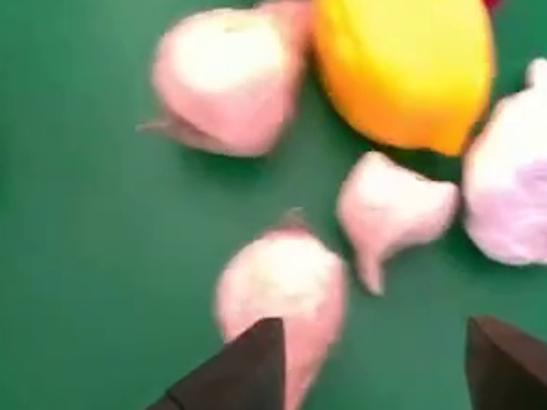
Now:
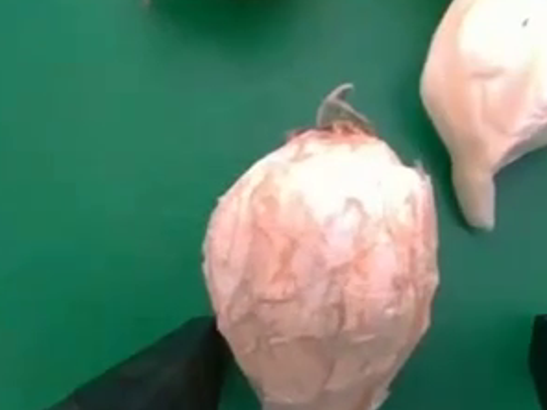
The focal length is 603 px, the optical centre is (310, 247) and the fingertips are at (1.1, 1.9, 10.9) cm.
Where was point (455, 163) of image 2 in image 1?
[356, 253]
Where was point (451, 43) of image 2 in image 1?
[352, 189]
